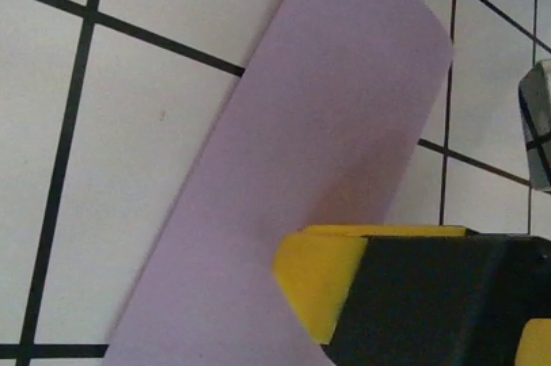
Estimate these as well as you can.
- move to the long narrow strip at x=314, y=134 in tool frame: right by 2.7 cm / down by 2.1 cm / forward by 13.4 cm
